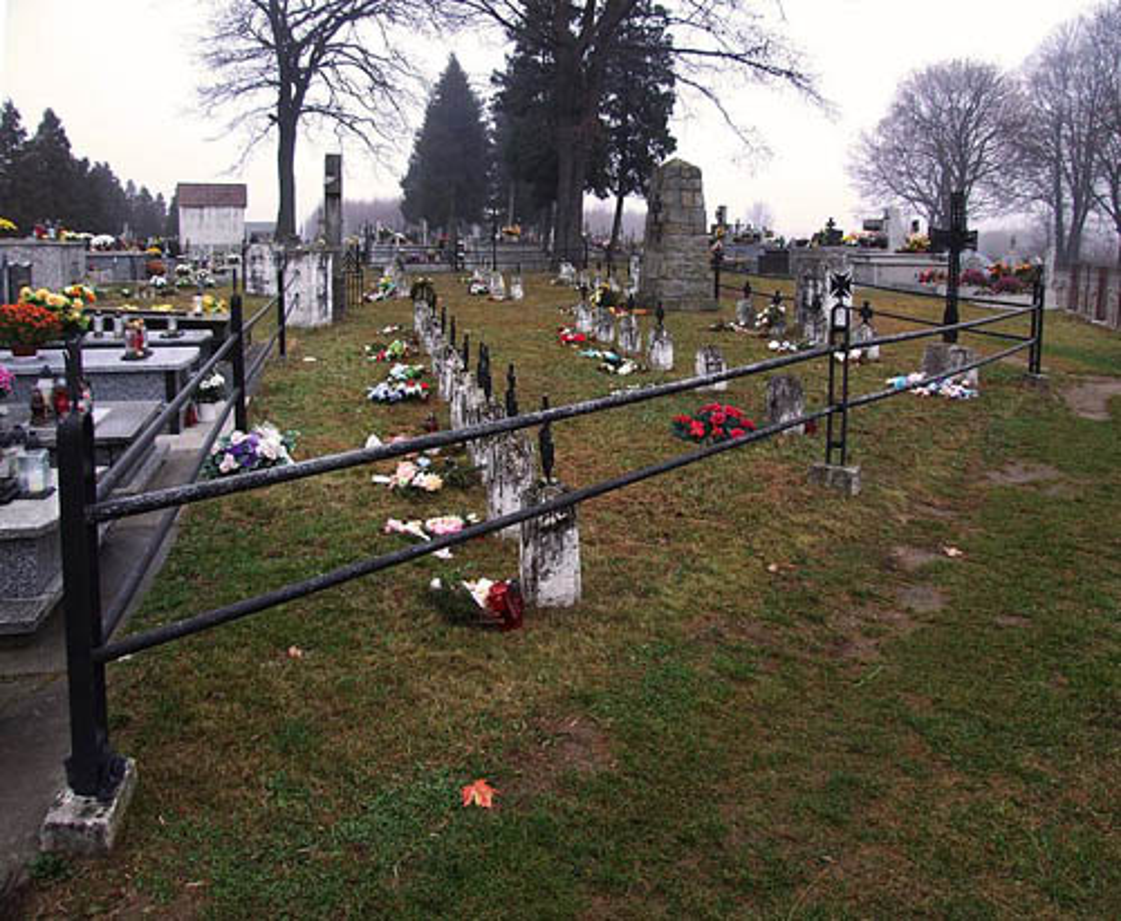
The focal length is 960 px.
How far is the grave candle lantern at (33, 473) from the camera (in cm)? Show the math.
Edges: (36, 448), (36, 497)
Physical span ≈ 24.5 cm
Span in pixels = 497 - 448 = 49 px
Distance = focal length · physical span / span in pixels = 960 · 24.5 / 49 = 480.0 cm
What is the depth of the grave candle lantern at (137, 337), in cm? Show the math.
Edges: (133, 319), (138, 359)
Physical span ≈ 37.1 cm
Span in pixels = √((138 - 133)² + (359 - 319)²) = 40 px
Distance = focal length · physical span / span in pixels = 960 · 37.1 / 40 = 890.4 cm
